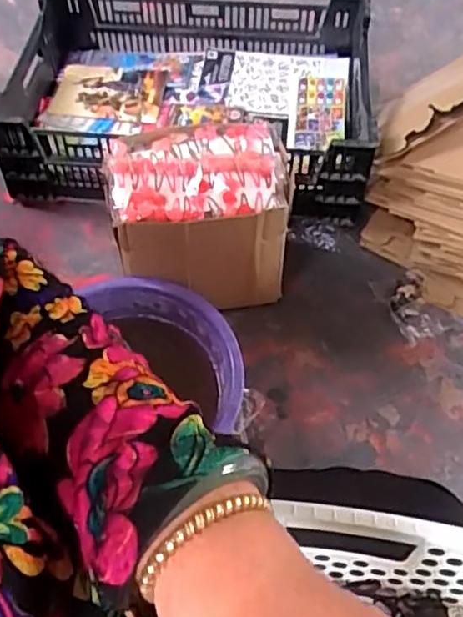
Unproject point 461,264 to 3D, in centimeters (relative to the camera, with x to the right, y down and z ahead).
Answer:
(34.2, -6.6, 94.1)

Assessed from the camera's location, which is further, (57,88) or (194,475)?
(57,88)

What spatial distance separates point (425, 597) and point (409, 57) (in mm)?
1211

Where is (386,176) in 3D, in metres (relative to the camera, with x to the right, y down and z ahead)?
(0.242, -0.207, 0.978)

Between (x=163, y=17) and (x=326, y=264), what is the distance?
59.5 centimetres

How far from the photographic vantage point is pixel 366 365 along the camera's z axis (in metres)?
0.926

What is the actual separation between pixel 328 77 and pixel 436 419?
2.065ft

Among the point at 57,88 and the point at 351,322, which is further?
the point at 57,88

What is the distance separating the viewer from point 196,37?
1.201 m

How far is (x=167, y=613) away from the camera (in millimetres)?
216

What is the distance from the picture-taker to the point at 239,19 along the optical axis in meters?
1.156

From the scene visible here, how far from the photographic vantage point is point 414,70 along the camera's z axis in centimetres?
132.0

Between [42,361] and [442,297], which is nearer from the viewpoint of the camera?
[42,361]

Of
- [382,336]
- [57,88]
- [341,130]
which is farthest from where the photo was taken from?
[57,88]

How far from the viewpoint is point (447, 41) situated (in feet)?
4.323

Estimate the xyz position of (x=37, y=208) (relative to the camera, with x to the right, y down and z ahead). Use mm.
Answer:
(-348, -180, 1104)

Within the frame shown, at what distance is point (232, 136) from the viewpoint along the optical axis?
85.4 cm

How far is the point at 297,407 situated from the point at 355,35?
68.5cm

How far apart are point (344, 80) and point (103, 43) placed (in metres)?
0.502

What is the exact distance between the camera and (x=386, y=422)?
88.1 centimetres

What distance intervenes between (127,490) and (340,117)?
977 mm

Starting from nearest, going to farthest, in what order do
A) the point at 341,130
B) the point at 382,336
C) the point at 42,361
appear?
the point at 42,361, the point at 382,336, the point at 341,130

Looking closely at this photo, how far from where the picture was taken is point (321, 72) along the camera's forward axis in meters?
1.167
